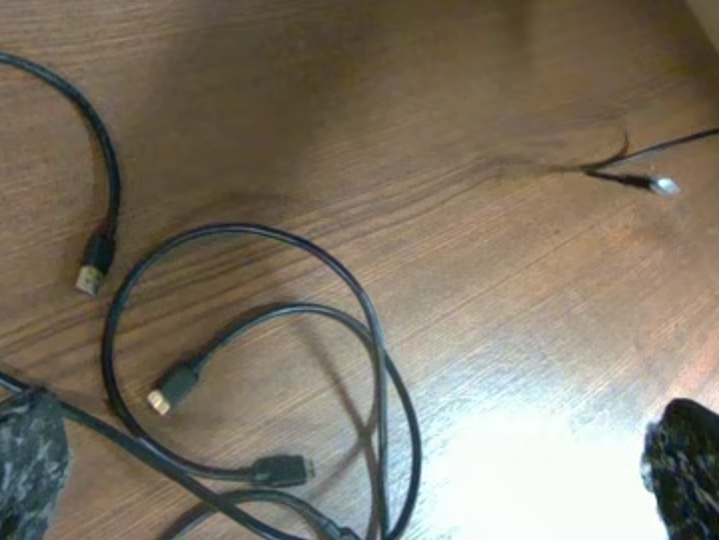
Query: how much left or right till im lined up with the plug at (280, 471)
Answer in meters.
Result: 0.051 m to the left
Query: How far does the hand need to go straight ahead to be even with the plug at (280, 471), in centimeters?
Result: 18.6 cm
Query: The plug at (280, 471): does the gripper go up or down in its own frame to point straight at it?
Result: down
